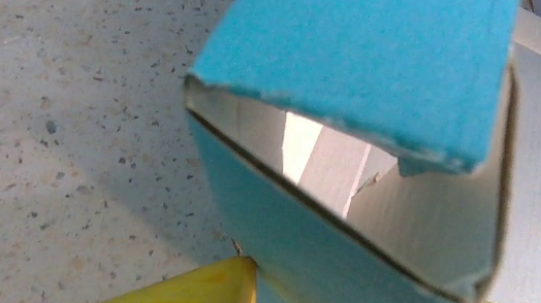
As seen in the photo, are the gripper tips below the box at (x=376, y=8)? Yes.
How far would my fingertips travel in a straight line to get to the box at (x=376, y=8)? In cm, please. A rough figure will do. 7cm.
